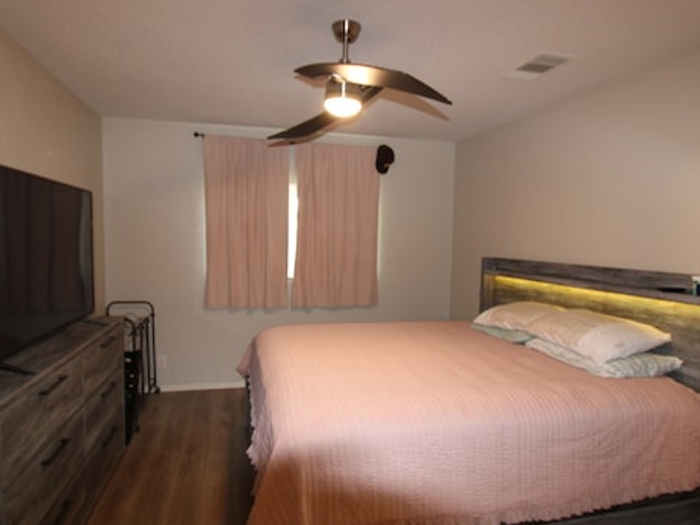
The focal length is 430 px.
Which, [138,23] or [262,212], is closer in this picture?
[138,23]

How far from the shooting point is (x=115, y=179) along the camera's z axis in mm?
3737

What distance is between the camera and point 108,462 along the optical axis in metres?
2.44

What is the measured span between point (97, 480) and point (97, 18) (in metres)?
2.33

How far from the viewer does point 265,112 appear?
137 inches

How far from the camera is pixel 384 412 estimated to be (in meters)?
1.61

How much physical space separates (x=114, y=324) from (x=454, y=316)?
319cm

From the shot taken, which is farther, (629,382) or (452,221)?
(452,221)

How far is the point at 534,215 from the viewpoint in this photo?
3.36 metres

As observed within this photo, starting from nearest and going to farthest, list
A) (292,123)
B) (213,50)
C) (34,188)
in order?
(34,188) < (213,50) < (292,123)

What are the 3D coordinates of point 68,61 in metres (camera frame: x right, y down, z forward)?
(-1.65, -1.18, 2.50)

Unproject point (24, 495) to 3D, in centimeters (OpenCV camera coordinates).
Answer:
(-115, 82, 146)

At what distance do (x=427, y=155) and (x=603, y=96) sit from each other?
6.21 ft

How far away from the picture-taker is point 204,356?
13.0 feet

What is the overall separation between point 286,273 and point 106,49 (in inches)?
88.6

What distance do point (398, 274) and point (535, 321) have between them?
1.92 m

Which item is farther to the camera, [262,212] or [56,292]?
[262,212]

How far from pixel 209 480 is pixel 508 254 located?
2828mm

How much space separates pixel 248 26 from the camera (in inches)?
81.5

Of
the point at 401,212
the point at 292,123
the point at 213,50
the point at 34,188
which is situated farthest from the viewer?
the point at 401,212

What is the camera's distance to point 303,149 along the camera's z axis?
4034mm

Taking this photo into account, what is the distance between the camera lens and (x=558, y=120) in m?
3.12

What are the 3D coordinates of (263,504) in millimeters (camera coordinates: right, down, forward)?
(-295, 827, 1424)
